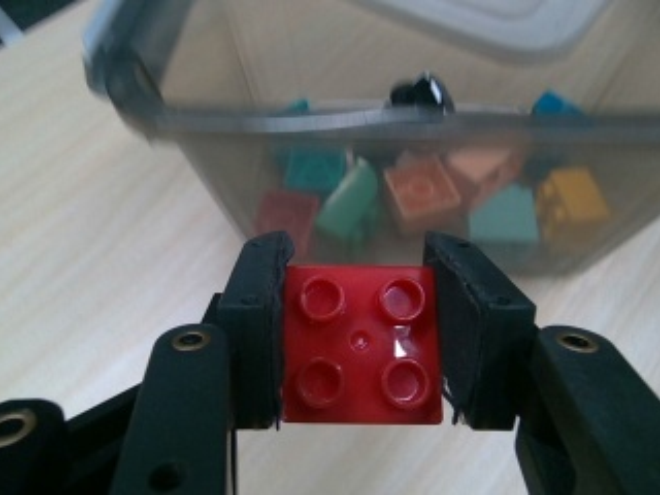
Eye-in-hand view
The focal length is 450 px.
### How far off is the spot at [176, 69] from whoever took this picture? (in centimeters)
18.7 centimeters

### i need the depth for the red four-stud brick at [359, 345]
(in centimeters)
9.3 centimeters

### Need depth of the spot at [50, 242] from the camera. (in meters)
0.276 meters

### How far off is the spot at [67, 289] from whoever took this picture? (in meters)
0.259 meters

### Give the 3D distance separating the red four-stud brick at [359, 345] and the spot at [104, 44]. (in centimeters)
15.2 centimeters

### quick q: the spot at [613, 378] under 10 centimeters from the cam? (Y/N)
Y

